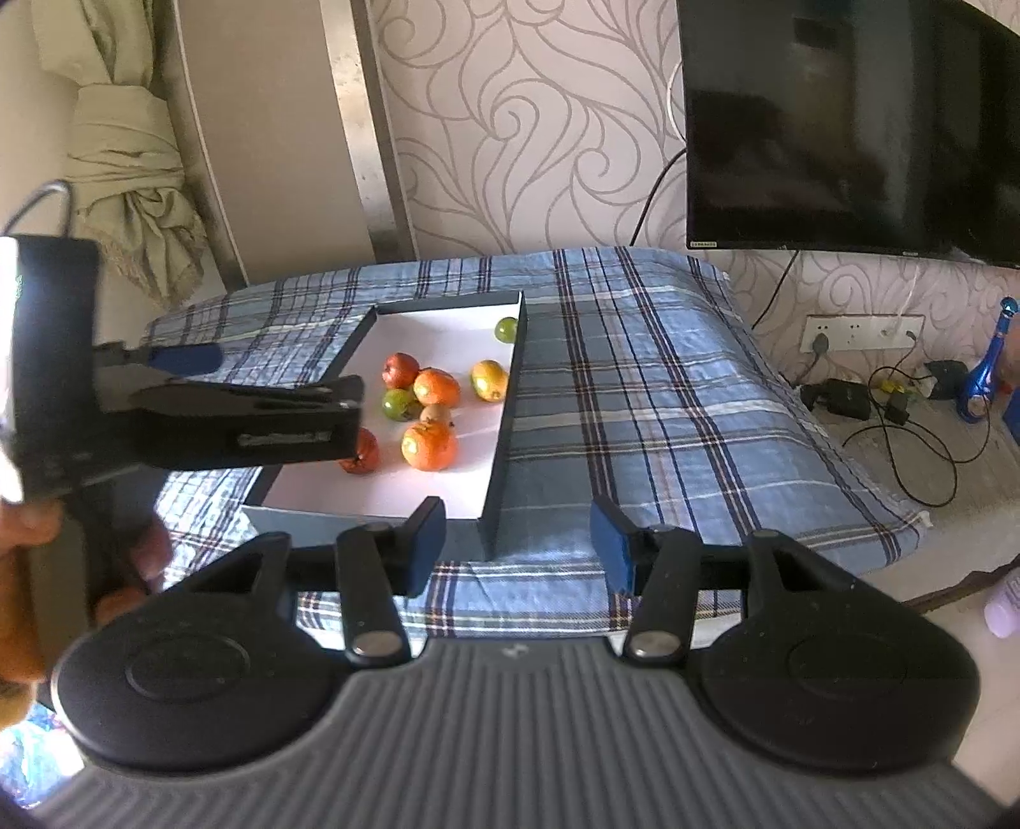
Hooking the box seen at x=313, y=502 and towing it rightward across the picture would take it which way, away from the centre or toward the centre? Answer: toward the centre
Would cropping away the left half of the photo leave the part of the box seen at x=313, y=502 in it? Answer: no
